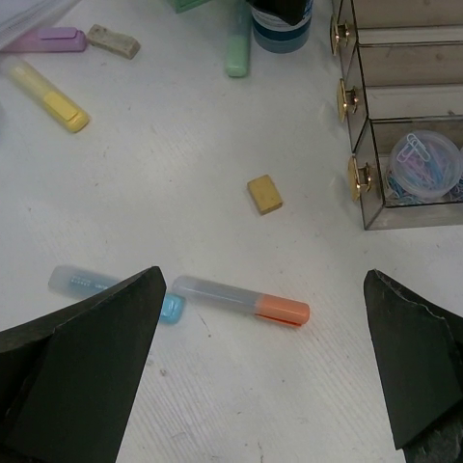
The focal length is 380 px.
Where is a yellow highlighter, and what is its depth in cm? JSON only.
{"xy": [38, 87], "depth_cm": 38.2}
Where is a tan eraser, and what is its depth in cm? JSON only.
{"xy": [121, 43], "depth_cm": 40.4}
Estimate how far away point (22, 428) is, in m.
0.07
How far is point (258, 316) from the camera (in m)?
0.33
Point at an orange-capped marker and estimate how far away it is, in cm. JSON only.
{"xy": [290, 313], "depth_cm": 31.3}
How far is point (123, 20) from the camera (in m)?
0.43
